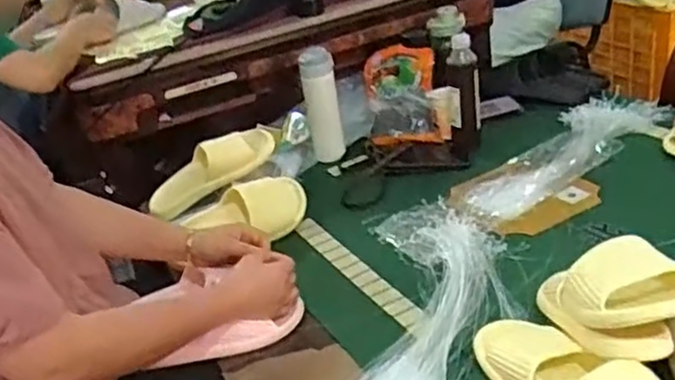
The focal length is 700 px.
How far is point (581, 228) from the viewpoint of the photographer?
42.98 inches

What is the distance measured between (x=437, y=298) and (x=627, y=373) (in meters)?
0.337

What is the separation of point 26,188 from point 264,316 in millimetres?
364

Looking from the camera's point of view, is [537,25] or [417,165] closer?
[417,165]

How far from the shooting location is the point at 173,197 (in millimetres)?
1273

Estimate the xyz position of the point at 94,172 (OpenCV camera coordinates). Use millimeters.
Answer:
(-488, -36, 1400)

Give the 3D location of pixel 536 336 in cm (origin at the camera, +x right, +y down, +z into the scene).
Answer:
(23.3, 17.2, 81.4)

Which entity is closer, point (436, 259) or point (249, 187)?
point (436, 259)

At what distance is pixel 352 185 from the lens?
4.532ft

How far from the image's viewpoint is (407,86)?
148.0cm

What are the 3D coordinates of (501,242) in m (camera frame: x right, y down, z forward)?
(0.253, 0.082, 1.079)

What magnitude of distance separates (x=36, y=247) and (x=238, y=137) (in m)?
0.457

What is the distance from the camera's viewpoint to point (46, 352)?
28.17 inches

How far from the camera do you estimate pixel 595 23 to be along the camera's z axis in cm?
206.5

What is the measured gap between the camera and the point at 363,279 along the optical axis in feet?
3.501

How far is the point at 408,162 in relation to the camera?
56.72 inches

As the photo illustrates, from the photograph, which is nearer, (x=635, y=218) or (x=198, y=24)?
(x=635, y=218)

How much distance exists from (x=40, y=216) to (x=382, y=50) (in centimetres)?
82.5

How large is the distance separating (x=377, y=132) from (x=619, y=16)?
5.482ft

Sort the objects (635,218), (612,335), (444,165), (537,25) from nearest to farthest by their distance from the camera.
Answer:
(612,335), (635,218), (444,165), (537,25)

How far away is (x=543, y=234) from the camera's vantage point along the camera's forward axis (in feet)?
3.585

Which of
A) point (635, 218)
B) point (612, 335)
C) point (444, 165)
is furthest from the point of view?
point (444, 165)

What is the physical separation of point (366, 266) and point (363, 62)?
0.623 metres
